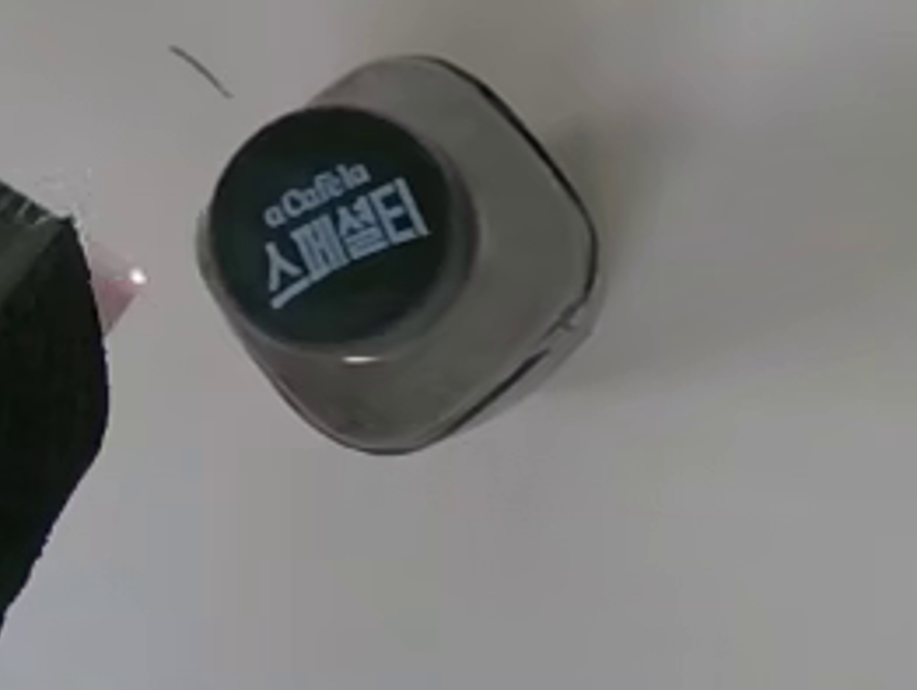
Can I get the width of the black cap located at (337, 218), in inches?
1.5in
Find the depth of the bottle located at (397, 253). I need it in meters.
0.211m
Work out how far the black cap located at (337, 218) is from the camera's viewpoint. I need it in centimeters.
21.1cm
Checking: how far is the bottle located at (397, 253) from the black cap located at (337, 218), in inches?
0.4in
